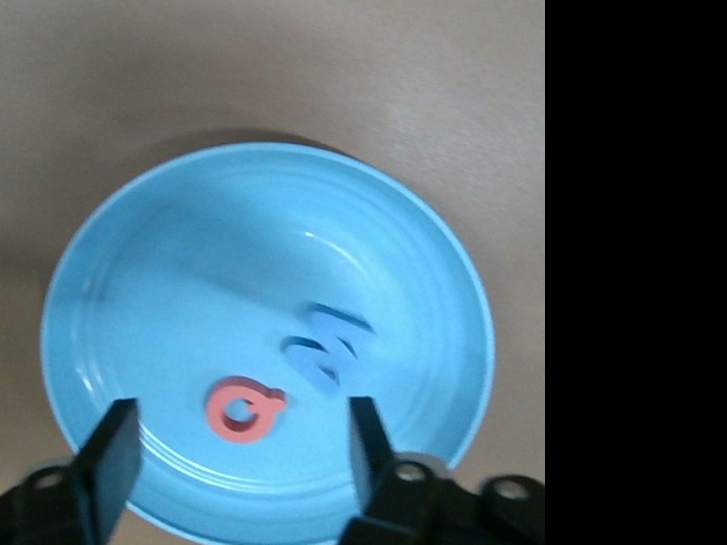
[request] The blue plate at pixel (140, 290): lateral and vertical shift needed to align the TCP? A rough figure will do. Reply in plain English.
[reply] 5 cm to the left and 2 cm up to line up with the blue plate at pixel (140, 290).
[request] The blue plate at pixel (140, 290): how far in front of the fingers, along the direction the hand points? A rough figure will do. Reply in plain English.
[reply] 8 cm forward.
